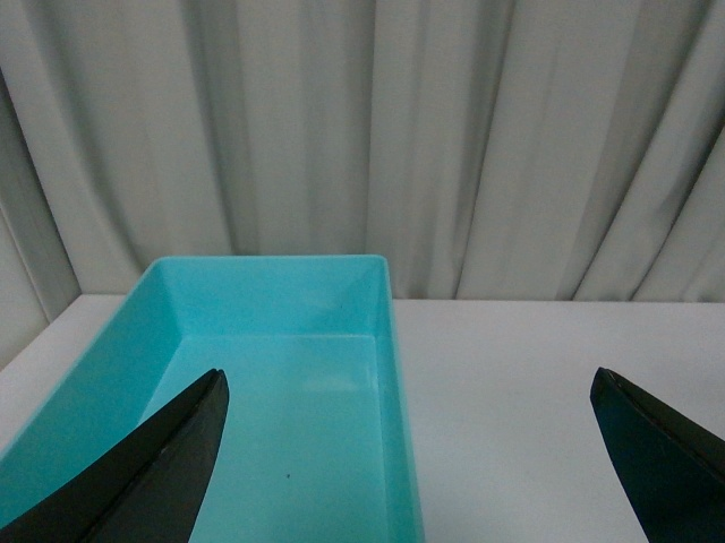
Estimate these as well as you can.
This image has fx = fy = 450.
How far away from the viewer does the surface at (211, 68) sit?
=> 45.6 cm
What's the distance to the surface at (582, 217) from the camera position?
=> 53.0 cm
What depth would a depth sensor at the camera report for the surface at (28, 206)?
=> 50.2 cm
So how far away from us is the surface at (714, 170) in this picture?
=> 47.6 cm
